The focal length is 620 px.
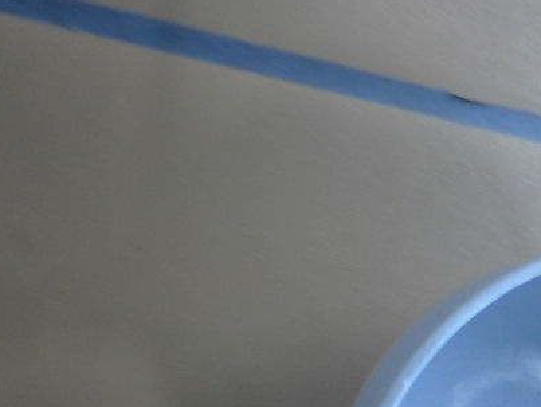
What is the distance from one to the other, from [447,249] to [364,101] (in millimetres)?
60

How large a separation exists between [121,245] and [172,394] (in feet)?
0.165

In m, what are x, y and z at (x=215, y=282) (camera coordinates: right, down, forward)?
(-0.018, 0.026, 0.205)

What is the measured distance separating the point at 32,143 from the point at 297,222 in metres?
0.087

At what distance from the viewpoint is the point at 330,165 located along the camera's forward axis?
213 millimetres

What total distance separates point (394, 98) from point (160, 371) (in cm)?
12.0

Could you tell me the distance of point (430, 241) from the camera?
0.718 ft

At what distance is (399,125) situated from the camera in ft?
0.708

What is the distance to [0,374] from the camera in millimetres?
190

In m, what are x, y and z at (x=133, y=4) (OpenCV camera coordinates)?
(-0.043, -0.063, 0.196)

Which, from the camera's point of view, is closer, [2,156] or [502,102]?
[2,156]

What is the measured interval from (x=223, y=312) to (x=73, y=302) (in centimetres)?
4.7

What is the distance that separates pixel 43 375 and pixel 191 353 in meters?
0.045

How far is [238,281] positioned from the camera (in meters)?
0.207

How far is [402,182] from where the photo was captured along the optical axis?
21.6 cm

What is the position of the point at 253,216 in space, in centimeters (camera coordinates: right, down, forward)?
(-0.6, 0.4, 20.8)

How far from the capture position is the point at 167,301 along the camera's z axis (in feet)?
0.662

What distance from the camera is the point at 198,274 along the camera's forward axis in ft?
0.668

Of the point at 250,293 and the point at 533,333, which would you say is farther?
the point at 250,293

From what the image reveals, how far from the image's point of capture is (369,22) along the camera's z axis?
0.700 feet
